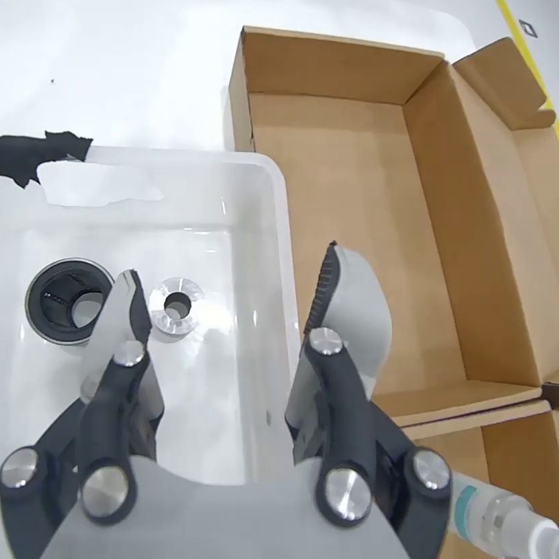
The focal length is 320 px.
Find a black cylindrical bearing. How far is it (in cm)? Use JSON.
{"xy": [64, 309], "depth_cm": 22.7}
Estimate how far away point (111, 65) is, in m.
0.31
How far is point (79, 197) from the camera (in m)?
0.22
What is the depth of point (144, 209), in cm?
25.0
